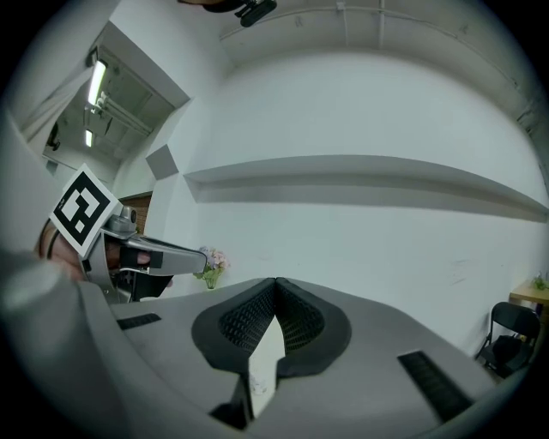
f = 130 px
point x=193, y=287 depth estimate (millimeters): 742
camera-to-point x=336, y=252 distance (millimeters): 518
range to point x=383, y=241 (millimeters): 461
point x=338, y=106 depth (from camera) (millimeters): 479
point x=355, y=207 camera distance (millimeters): 530
measured depth of point x=363, y=152 (millimeters): 405
